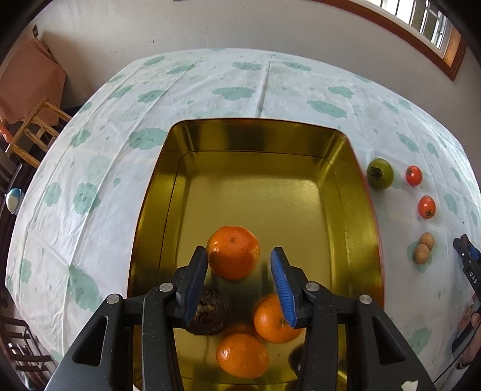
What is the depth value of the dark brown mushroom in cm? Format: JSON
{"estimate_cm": 11.0}
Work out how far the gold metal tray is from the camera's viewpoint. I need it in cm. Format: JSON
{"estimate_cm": 18.3}
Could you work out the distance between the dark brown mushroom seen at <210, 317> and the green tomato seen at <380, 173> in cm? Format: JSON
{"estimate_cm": 21.8}
